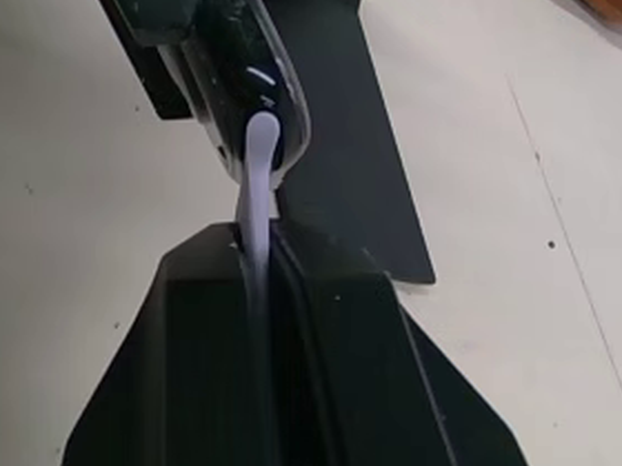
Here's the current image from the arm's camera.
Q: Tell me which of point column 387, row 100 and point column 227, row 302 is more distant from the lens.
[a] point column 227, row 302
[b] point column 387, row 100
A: b
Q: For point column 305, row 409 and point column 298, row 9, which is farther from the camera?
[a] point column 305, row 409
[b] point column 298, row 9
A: b
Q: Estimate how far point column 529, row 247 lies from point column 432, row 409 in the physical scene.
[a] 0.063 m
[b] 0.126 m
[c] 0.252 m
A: c
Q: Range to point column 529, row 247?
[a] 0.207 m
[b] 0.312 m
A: b
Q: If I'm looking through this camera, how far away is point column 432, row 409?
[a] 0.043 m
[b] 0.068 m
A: b
